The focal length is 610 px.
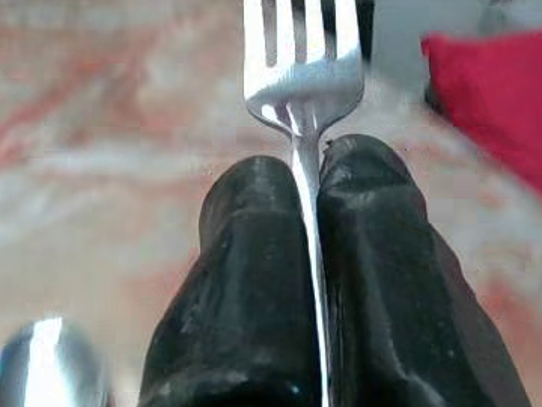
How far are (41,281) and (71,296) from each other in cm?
1.9

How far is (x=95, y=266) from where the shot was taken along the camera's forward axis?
0.880ft

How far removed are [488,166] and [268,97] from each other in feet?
0.825

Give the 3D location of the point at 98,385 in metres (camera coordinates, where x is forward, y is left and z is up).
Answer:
(0.205, 0.060, -0.063)

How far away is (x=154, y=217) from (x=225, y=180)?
21.6cm

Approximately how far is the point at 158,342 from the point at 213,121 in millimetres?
337

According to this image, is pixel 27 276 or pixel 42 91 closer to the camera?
pixel 27 276

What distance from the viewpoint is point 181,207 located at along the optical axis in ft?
1.011

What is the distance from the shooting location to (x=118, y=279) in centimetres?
25.9

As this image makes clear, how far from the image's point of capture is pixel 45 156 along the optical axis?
365mm

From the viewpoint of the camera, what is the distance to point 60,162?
358 millimetres

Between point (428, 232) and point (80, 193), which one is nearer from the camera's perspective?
point (428, 232)

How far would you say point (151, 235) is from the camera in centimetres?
28.7

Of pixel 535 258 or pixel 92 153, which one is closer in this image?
pixel 535 258

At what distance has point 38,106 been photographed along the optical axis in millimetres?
434

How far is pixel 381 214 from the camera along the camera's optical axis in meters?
0.074

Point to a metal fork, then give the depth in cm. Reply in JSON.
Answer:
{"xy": [306, 83], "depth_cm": 11.6}

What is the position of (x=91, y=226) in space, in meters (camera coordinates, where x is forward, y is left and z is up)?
(0.296, 0.088, -0.012)
